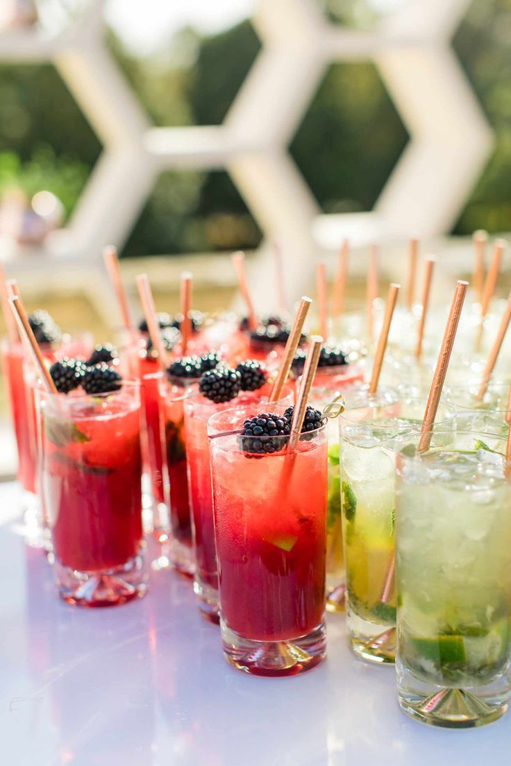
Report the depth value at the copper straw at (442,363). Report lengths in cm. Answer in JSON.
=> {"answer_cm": 72.0}
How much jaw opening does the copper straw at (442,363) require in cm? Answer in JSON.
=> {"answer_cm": 0.6}
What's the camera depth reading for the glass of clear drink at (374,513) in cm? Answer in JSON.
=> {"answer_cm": 75.7}
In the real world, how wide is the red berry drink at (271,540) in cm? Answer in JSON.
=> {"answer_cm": 5.9}
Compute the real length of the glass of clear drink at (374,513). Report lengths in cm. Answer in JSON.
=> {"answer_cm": 14.9}
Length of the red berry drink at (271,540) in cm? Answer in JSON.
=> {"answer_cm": 14.9}
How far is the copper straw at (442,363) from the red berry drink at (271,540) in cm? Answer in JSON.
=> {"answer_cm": 13.5}
